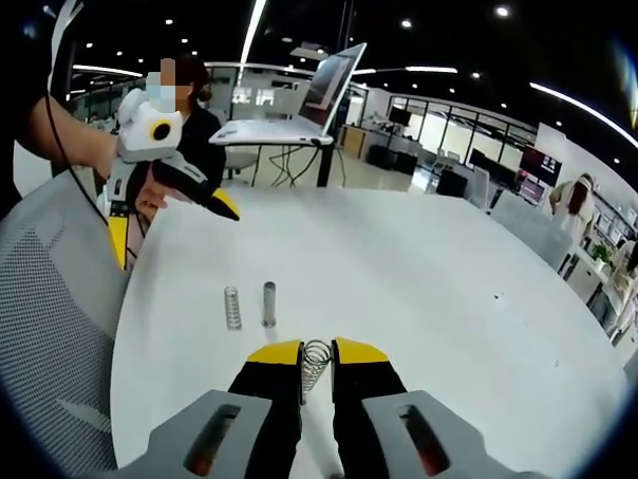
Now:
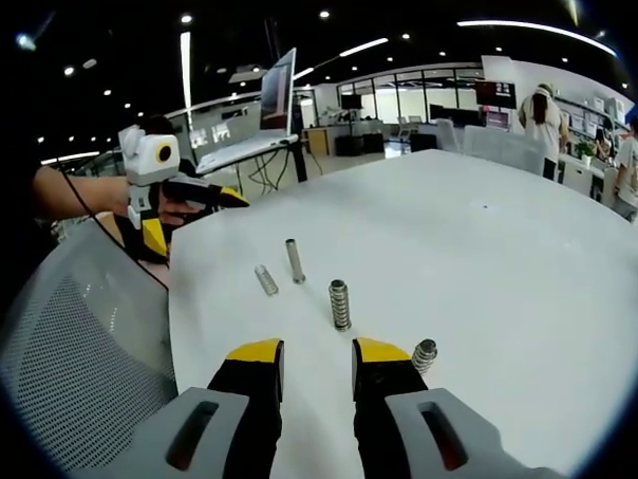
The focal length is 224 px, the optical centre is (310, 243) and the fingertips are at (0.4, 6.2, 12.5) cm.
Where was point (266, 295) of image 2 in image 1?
[227, 327]
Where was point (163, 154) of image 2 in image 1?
[158, 133]
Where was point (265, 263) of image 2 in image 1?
[238, 286]
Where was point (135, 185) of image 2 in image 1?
[121, 158]
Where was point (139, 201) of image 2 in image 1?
[117, 184]
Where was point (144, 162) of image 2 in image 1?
[134, 136]
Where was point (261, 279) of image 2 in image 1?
[227, 303]
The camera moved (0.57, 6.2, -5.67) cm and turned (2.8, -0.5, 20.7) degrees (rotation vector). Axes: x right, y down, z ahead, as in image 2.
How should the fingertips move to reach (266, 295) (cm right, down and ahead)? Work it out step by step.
In image 1: (227, 327)
Lens distortion: too large to triangulate
Depth by eye ≈ 27.3 cm
Right of the camera ≈ -5.5 cm
Down from the camera ≈ 6.6 cm
Offset = (right, down, depth) − fingertips = (-5.5, 6.6, 27.3) − (0.4, 6.2, 12.5) = (-5.9, 0.4, 14.8) cm
Between the fingers? no
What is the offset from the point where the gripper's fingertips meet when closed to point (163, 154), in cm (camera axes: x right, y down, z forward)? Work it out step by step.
In image 1: (158, 133)
Lens distortion: too large to triangulate
Depth by eye ≈ 20.3 cm
Right of the camera ≈ -17.0 cm
Down from the camera ≈ -10.2 cm
Offset = (right, down, depth) − fingertips = (-17.0, -10.2, 20.3) − (0.4, 6.2, 12.5) = (-17.4, -16.4, 7.8) cm
Between the fingers? no
